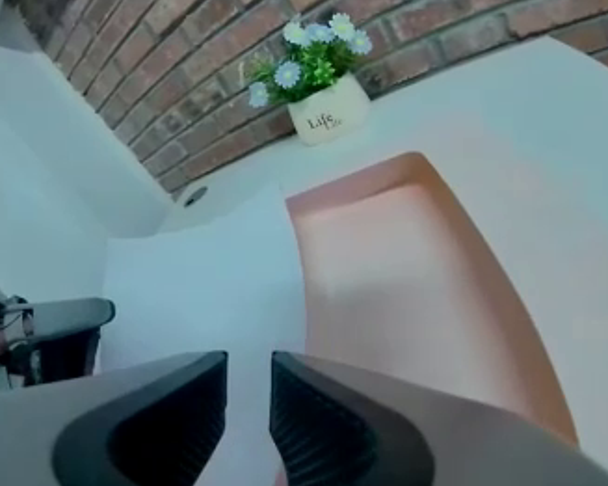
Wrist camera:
Which is nearer to the camera, would you say: pixel [164, 107] or pixel [315, 43]?
Pixel [315, 43].
Find the distance between pixel [471, 19] and the camera. Give it in inches.
12.7 in.
Can you tell me whether pixel [426, 94] or pixel [283, 110] is closer to the camera?
Pixel [426, 94].
Tell which is farther away: pixel [261, 114] or pixel [131, 222].
Pixel [131, 222].
Please give distance of pixel [261, 114] from pixel [283, 110]. Give it in inches.
1.8 in.
